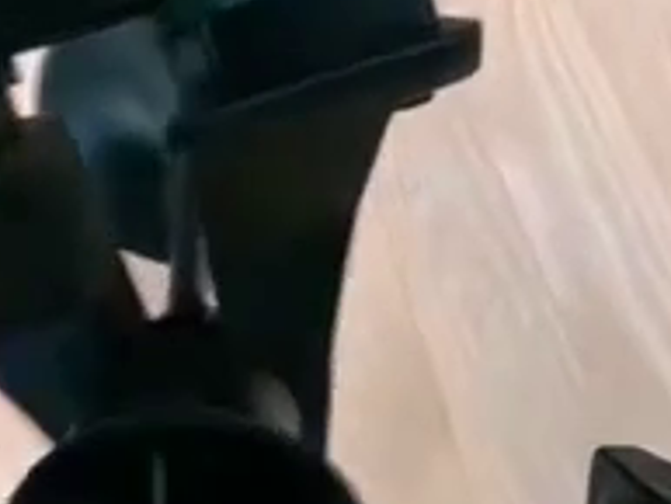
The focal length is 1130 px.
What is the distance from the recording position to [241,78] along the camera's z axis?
0.115m

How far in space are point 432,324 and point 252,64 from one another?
287 mm

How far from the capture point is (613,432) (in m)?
0.352

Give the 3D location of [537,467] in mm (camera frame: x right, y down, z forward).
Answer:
(63, 69, 359)

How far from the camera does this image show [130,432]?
0.103 meters

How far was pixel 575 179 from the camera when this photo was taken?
1.278 ft

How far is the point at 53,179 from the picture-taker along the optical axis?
110 millimetres

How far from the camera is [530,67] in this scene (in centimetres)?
41.4

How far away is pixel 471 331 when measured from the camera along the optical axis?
38.8 centimetres

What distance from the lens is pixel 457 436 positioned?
376 mm

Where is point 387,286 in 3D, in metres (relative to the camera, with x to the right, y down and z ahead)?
(0.018, 0.013, 0.410)

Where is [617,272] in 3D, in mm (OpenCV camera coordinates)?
(90, 7, 370)

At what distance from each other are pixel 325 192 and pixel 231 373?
0.072ft

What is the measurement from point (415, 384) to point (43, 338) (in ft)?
0.921

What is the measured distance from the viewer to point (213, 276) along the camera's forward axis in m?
0.122

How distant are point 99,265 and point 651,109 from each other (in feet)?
0.986

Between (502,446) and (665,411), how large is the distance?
2.07 inches
